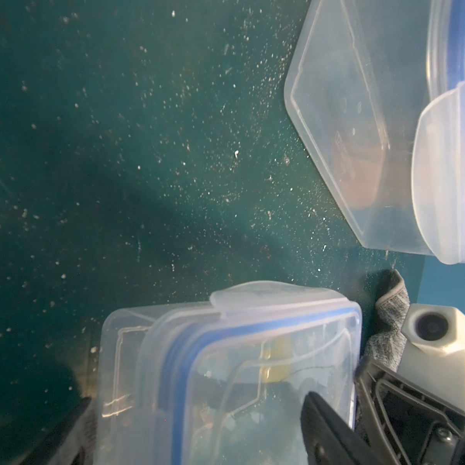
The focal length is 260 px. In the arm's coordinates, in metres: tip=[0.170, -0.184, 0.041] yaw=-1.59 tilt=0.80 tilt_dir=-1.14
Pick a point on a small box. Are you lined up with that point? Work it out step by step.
Small box: pixel (113, 346)
Where the gripper would land if lowered vertically: (150, 363)
Gap right in the picture: about -0.017 m
Gap up in the picture: about 0.015 m
Picture right, in the arm's axes = (cos(yaw), sin(yaw)) = (cos(-1.59), sin(-1.59)) = (-0.019, -1.000)
Picture up, in the arm's axes = (-sin(yaw), cos(yaw)) = (1.000, -0.019)
Move = gap right * picture right + gap up * picture up = -0.017 * (-0.019, -1.000) + 0.015 * (1.000, -0.019) = (0.015, 0.017) m
Target = tip + move = (0.170, -0.184) + (0.015, 0.017) = (0.185, -0.167) m
Distance to move = sqrt(0.015^2 + 0.017^2) = 0.023 m
Lined up (within 0.02 m)? 0.023 >= 0.02, so no
